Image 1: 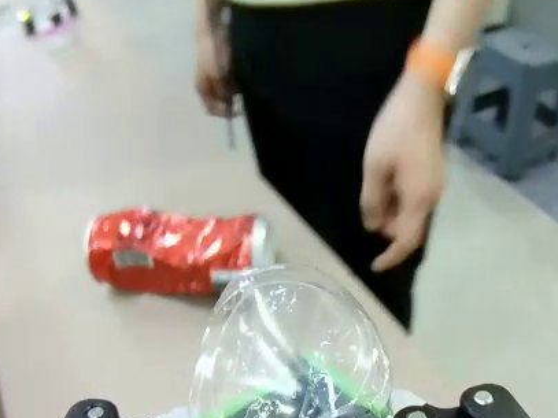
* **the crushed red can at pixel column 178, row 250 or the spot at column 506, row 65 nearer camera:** The crushed red can at pixel column 178, row 250
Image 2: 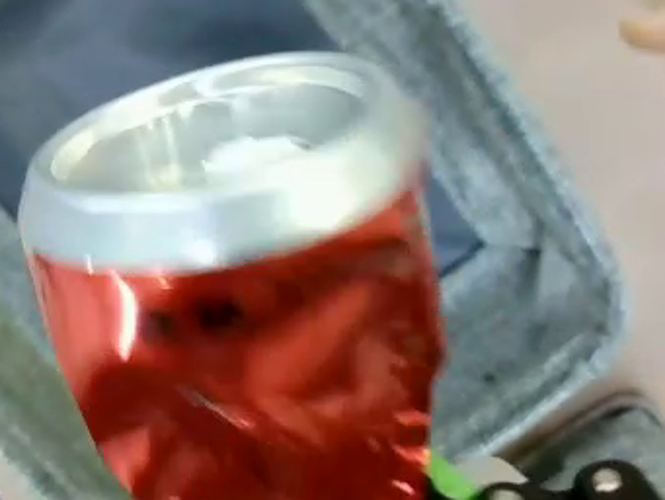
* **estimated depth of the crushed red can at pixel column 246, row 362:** 80mm
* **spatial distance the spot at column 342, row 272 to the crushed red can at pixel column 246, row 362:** 15mm
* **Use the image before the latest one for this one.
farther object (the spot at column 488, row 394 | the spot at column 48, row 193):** The spot at column 48, row 193
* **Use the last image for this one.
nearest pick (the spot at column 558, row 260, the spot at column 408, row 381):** The spot at column 408, row 381
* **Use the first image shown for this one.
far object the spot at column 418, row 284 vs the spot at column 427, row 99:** The spot at column 418, row 284
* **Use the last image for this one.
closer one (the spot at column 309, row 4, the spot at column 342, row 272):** The spot at column 342, row 272
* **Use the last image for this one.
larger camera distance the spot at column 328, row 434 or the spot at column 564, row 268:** The spot at column 564, row 268
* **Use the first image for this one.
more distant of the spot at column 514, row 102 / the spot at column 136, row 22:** The spot at column 136, row 22
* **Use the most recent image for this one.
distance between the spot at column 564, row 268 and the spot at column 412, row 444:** 189mm
